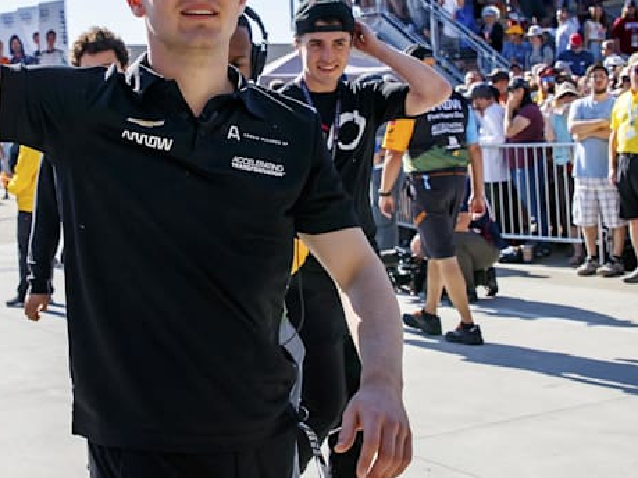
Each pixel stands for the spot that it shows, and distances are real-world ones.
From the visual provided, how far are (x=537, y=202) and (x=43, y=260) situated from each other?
8.44m

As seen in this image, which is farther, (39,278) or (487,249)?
(487,249)

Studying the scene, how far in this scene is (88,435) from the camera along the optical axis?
2.39m

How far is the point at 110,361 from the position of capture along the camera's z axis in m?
2.36

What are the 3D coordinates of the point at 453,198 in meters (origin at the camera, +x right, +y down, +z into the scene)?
(0.95, -0.30, 8.38)

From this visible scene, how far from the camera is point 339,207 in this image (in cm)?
255

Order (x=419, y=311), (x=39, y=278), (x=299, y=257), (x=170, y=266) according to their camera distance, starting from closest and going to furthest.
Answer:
(x=170, y=266)
(x=299, y=257)
(x=39, y=278)
(x=419, y=311)

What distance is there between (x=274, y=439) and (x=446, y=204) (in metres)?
5.98

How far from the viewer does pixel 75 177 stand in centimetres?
238

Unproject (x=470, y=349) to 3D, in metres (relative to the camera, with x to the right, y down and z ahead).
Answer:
(1.03, 0.76, 8.16)

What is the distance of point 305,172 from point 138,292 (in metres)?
0.44

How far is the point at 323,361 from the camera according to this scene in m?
4.10

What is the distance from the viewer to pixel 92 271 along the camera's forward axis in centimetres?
237

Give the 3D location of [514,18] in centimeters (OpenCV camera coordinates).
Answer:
(338, -381, 2026)

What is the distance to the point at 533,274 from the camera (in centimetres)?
1189

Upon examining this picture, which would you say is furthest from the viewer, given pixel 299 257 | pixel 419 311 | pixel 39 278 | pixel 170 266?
pixel 419 311

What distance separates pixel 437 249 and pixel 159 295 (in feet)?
19.9

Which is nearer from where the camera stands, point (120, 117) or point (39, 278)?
point (120, 117)

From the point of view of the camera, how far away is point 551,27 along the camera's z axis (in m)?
20.3

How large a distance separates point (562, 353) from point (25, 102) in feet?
20.0

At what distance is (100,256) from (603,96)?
998 centimetres

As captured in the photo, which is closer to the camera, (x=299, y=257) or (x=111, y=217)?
(x=111, y=217)

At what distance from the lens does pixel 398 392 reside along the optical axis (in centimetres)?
234
